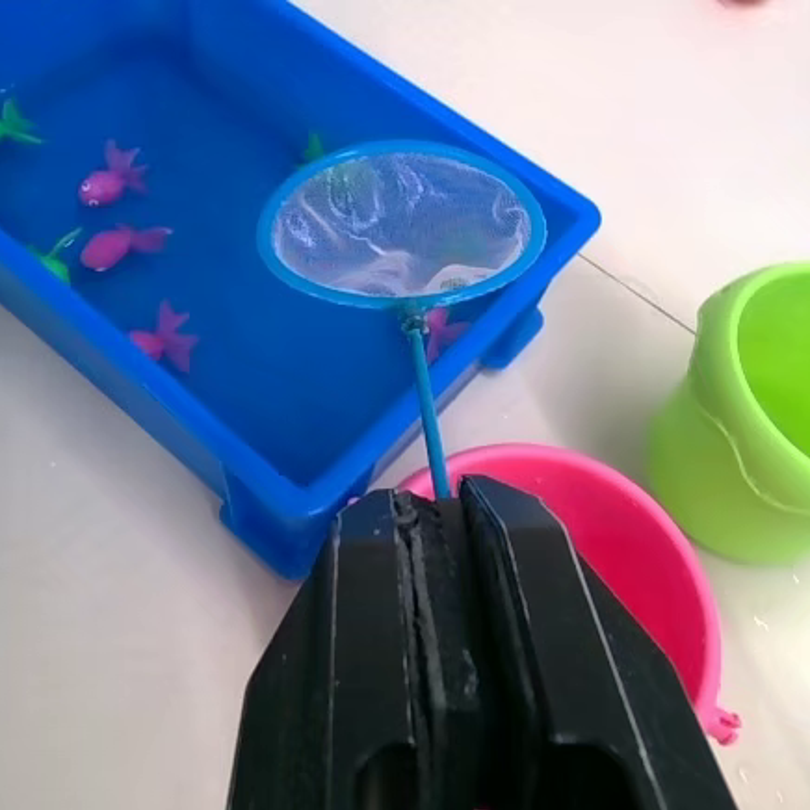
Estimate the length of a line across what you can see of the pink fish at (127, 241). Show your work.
Real size ≈ 4.2 cm
Edge pixels: (81, 259), (164, 228)
Apparent size = √((164 - 81)² + (259 - 228)²) = 89 px
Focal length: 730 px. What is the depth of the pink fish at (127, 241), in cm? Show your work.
Distance = focal length × real size / apparent size = 730 × 4.2 / 89 = 34.4 cm
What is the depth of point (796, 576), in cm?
33.6
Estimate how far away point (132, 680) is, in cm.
28.0
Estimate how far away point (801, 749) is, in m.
0.30
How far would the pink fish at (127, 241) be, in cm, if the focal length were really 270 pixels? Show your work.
Distance = focal length × real size / apparent size = 270 × 4.2 / 89 = 12.7 cm
